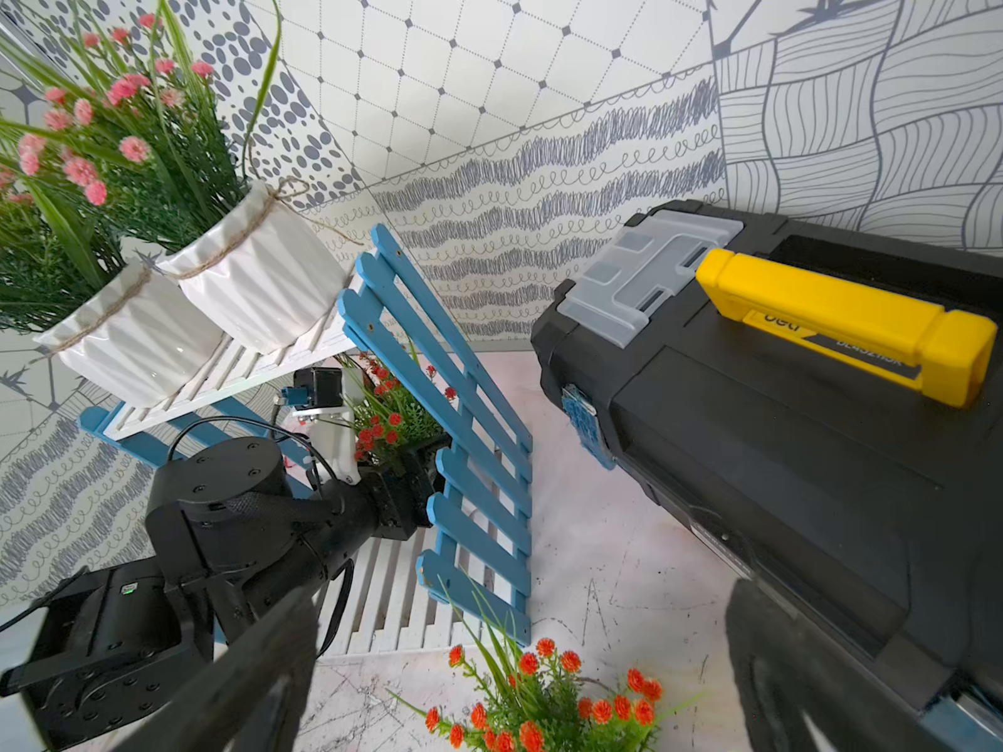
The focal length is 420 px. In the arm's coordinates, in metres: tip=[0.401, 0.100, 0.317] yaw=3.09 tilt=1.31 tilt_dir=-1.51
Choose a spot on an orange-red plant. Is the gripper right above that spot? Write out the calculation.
Orange-red plant: at (388, 418)
Going straight down, the gripper lands at: (652, 733)
Gap right in the image ≈ -0.176 m
Gap up in the image ≈ 0.207 m
Image right, in the arm's axes = (cos(yaw), sin(yaw)) = (cos(3.09), sin(3.09)) = (-0.999, 0.052)
Image up, in the arm's axes = (-sin(yaw), cos(yaw)) = (-0.052, -0.999)
Move = gap right × image right + gap up × image up = -0.176 × (-0.999, 0.052) + 0.207 × (-0.052, -0.999) = (0.165, -0.216) m
New position = tip + move = (0.401, 0.100) + (0.165, -0.216) = (0.566, -0.116) m
Distance to move = √(0.165² + (-0.216)²) = 0.272 m
Lined up (within 0.02 m)? 0.272 ≥ 0.02, so no
